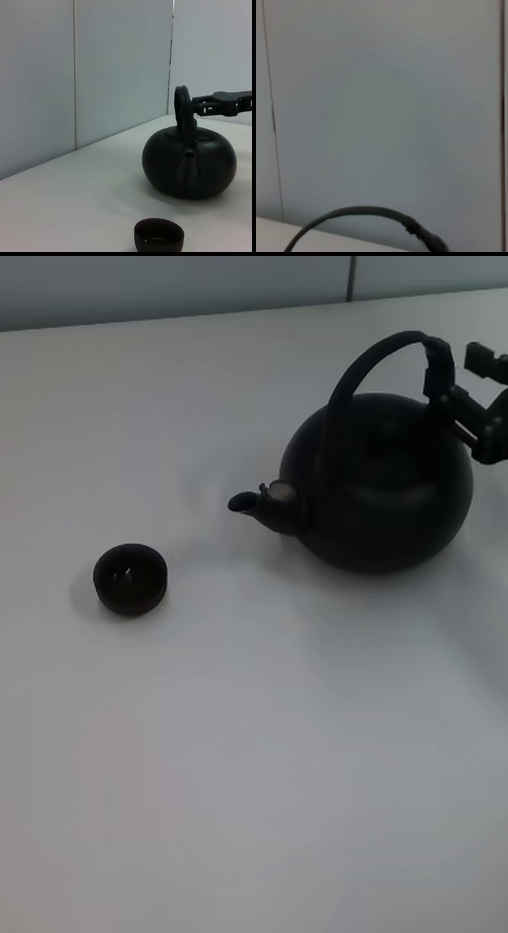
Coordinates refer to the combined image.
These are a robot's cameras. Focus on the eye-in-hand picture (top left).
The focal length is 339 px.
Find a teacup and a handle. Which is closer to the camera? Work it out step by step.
Teacup: at (159, 235), depth ≈ 37.8 cm
Handle: at (182, 107), depth ≈ 46.2 cm
Depths: 37.8 < 46.2
Closer to the camera: teacup
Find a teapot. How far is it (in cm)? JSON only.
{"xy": [190, 162], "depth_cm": 44.4}
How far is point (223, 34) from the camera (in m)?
0.875
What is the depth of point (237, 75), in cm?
87.5
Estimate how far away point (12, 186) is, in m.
0.531
